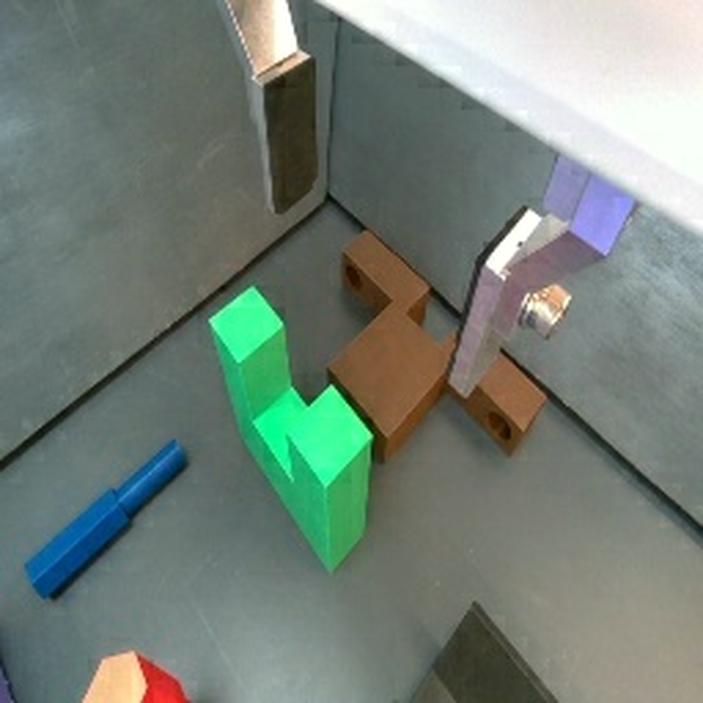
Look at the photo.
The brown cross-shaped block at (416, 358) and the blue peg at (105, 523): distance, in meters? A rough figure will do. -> 0.22
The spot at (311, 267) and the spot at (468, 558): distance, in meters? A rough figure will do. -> 0.23
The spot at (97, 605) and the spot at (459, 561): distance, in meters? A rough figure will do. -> 0.23
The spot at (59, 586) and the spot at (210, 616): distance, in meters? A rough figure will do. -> 0.09
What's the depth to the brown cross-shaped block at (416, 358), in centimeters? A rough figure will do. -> 31
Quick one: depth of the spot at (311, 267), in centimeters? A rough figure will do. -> 40
